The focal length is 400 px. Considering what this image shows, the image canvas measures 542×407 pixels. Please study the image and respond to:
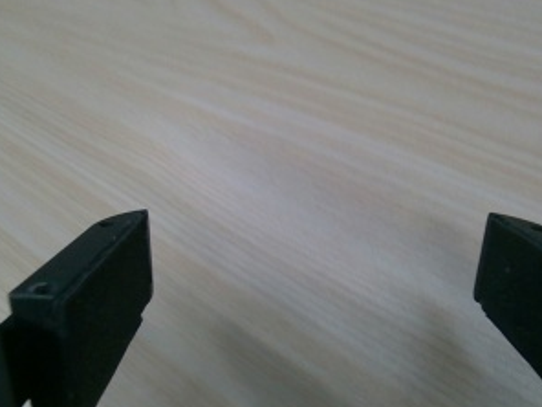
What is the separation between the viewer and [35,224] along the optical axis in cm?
14.1

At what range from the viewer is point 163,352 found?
0.115 metres

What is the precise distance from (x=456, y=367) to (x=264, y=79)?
0.416 feet

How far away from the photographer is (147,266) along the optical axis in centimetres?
8.9

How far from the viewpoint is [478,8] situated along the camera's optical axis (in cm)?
18.4

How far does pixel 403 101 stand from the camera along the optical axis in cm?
15.7

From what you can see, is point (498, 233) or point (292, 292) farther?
point (292, 292)

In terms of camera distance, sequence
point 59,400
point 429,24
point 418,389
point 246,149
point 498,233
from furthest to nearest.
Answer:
point 429,24
point 246,149
point 418,389
point 498,233
point 59,400

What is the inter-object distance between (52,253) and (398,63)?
154mm

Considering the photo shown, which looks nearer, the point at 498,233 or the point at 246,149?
the point at 498,233

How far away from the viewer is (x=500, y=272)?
0.084 m

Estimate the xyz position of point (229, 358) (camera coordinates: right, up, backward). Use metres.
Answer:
(-0.012, -0.044, -0.113)

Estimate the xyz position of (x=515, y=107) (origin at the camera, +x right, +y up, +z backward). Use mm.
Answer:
(94, 37, -151)

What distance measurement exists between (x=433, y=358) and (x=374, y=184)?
0.058m

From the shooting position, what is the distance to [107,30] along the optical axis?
197 mm

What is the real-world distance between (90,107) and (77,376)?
135 mm

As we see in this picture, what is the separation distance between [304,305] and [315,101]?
8.3 centimetres

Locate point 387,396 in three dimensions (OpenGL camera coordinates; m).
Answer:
(0.031, -0.051, -0.105)

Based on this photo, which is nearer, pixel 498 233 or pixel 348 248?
pixel 498 233

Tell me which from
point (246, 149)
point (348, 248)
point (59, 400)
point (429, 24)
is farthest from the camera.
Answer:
point (429, 24)

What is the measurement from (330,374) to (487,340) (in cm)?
4.5

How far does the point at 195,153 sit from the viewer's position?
15.2cm

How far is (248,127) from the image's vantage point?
0.512 ft
